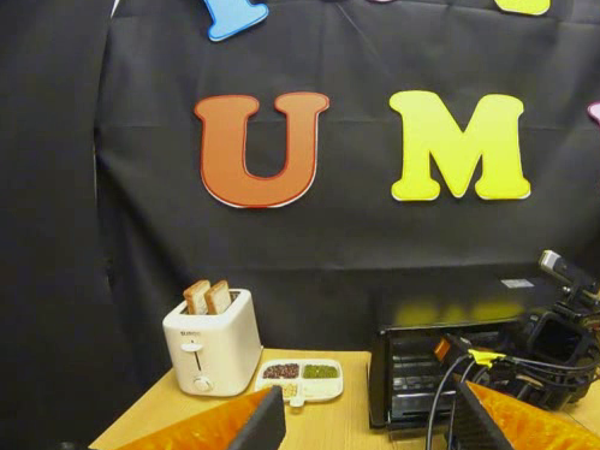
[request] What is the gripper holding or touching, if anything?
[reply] Nothing that can be seen.
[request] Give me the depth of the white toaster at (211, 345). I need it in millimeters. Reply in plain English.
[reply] It's roughly 586mm from the lens.
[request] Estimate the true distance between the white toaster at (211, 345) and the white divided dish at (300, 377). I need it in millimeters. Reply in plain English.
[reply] Estimated: 174mm.
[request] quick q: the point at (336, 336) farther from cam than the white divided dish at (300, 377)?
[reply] Yes.
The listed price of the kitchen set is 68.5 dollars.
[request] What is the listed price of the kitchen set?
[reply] The listed price of the kitchen set is 68.5 dollars.
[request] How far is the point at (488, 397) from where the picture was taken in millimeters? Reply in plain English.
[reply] Close to 119mm.
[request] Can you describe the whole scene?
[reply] A light wooden table stands in front of a black cloth backdrop decorated with large colourful letters. On the table are a white toaster with two slices of bread, a white divided dish of small grains or beans, and a black oven-like appliance. Orange gripper fingers show along the bottom edge, and black equipment with cables is on the right.
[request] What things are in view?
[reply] In view are a white toaster with bread, a divided dish of grains or beans, a black oven-like appliance, a wooden table, colourful letters on a black cloth, black equipment with cables, and orange gripper fingers.
